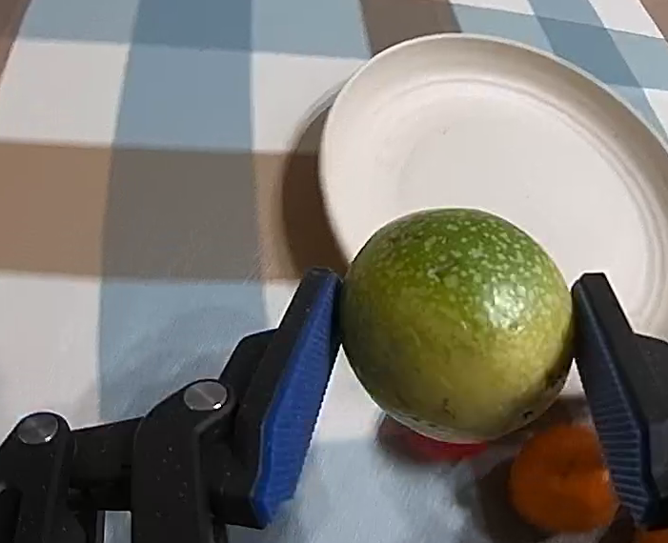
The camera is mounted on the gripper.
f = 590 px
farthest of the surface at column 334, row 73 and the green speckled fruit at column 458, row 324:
The surface at column 334, row 73.
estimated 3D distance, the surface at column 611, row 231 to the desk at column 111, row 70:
26.5 centimetres.
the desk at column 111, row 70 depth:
26.3 centimetres.
